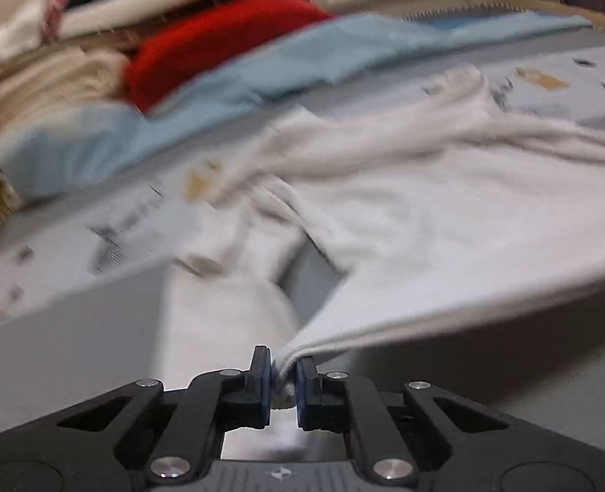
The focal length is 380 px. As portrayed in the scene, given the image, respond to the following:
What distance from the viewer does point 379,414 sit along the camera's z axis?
7.8 cm

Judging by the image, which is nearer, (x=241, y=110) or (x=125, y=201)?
(x=125, y=201)

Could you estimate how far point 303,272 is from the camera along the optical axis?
0.33m

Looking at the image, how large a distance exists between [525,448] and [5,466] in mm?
100

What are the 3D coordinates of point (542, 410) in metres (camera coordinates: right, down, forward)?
(0.137, 0.090, 0.167)

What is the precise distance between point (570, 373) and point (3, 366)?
621mm

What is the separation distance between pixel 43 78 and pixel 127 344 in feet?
3.55

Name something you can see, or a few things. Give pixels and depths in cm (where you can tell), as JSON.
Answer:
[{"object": "grey bed cover", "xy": [39, 342], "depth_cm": 40.7}, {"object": "white garment", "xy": [447, 209]}, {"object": "red textile", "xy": [217, 46], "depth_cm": 96.4}]

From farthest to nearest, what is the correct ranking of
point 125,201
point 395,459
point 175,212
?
point 125,201, point 175,212, point 395,459

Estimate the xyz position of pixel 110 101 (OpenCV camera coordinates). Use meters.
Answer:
(-0.590, -0.459, 1.012)

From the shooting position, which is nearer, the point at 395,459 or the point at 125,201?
the point at 395,459

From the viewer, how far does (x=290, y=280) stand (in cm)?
33.3

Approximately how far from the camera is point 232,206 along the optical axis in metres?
0.44

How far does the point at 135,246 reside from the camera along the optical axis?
0.54 metres

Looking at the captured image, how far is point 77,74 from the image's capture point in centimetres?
98.4

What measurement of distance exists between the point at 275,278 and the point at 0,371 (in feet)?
1.38

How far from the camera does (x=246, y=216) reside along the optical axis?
41.4cm

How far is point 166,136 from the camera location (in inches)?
39.22
